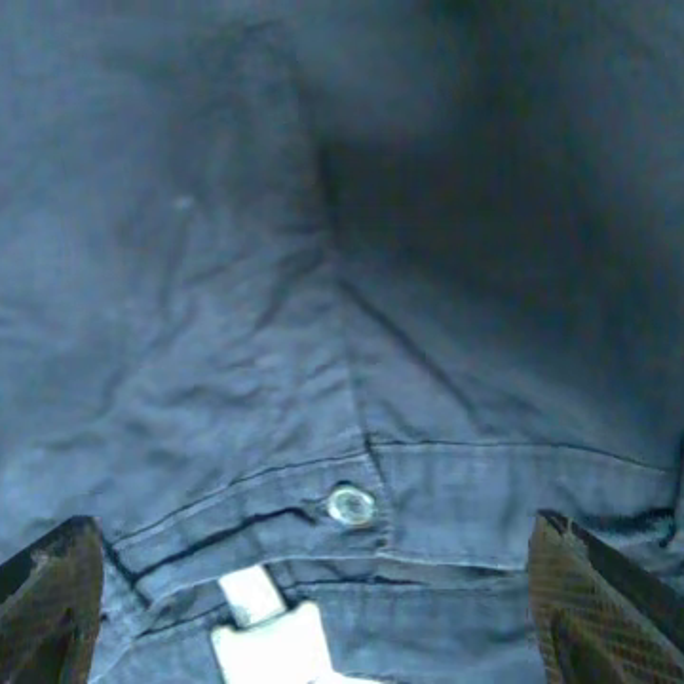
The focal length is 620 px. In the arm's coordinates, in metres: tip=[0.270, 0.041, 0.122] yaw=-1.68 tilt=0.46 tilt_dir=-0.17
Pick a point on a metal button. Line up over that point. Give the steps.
Metal button: at (354, 504)
Going straight down, the gripper lands at: (299, 445)
Offset right in the image: about 0.021 m
Offset up in the image: about -0.022 m
Image right, in the arm's axes = (cos(yaw), sin(yaw)) = (cos(-1.68), sin(-1.68)) = (-0.109, -0.994)
Image up, in the arm's axes = (-sin(yaw), cos(yaw)) = (0.994, -0.109)
Move = offset right * image right + offset up * image up = 0.021 * (-0.109, -0.994) + (-0.022) * (0.994, -0.109) = (-0.024, -0.018) m
Goal = tip + move = (0.270, 0.041) + (-0.024, -0.018) = (0.246, 0.023) m
Length of the move = sqrt((-0.024)^2 + (-0.018)^2) = 0.030 m
Lined up before moving (within 0.02 m)? 0.030 >= 0.02, so no
